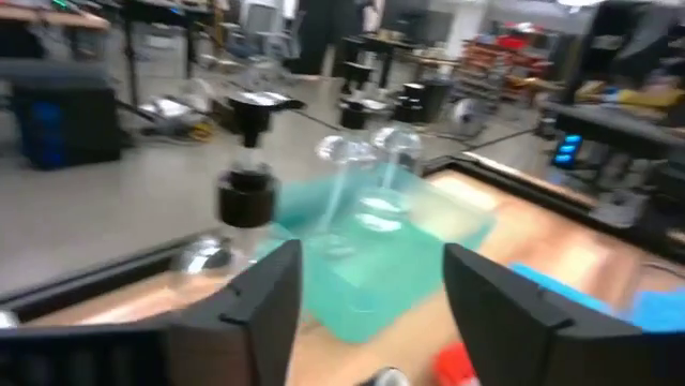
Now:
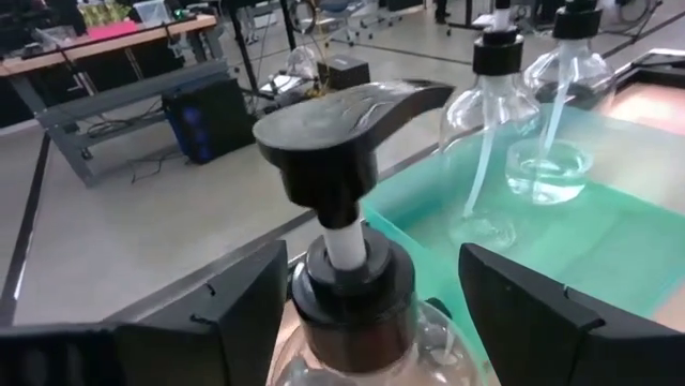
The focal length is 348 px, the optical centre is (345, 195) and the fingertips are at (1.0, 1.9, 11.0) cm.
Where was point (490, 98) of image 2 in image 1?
[347, 143]
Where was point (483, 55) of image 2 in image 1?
[346, 114]
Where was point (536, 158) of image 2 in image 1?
[374, 198]
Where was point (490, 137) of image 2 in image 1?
[344, 169]
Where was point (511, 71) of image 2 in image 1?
[361, 128]
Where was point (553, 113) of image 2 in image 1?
[388, 167]
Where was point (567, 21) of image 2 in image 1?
[401, 110]
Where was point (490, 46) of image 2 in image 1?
[351, 110]
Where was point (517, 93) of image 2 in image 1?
[363, 143]
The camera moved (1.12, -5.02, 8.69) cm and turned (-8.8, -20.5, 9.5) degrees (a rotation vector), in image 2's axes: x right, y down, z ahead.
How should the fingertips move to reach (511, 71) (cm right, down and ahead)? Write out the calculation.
Match in image 1: (361, 128)
Lens distortion: small
With the camera's turn undone = (361, 128) rotated by (8.8, 20.5, -9.5) degrees = (479, 49)
Disparity in x = 479 − 511 = -32 px
Pixels from centre = 479 − 345 = 134 px
Depth = (focal length × move right − pixels from centre × move ahead) ÷ disparity = (348 × 1.12 − 134 × 8.69) ÷ (-32) = (389.76 − 1164.46) ÷ (-32) = -774.7 ÷ (-32) = 24.2 cm
Right of the camera ≈ 11.6 cm
Down from the camera ≈ -8.7 cm
From the fingertips = (right, down, depth) − fingertips = (11.6, -8.7, 24.2) − (1.0, 1.9, 11.0) = (10.6, -10.6, 13.2) cm
Between the fingers? no
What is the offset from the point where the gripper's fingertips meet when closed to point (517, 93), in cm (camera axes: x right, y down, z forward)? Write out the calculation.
Match in image 1: (363, 143)
Lens distortion: small
With the camera's turn undone = (363, 143) rotated by (8.8, 20.5, -9.5) degrees = (484, 65)
Disparity in x = 484 − 517 = -33 px
Pixels from centre = 484 − 345 = 139 px
Depth = (focal length × move right − pixels from centre × move ahead) ÷ disparity = (348 × 1.12 − 139 × 8.69) ÷ (-33) = (389.76 − 1207.91) ÷ (-33) = -818.15 ÷ (-33) = 24.8 cm
Right of the camera = (x − centre x) × depth ÷ focal length = (517 − 345) × 24.8 ÷ 348 = 12.3 cm
Down from the camera = (y − centre y) × depth ÷ focal length = (93 − 195) × 24.8 ÷ 348 = -7.3 cm
From the fingertips = (right, down, depth) − fingertips = (12.3, -7.3, 24.8) − (1.0, 1.9, 11.0) = (11.3, -9.2, 13.8) cm
Between the fingers? no
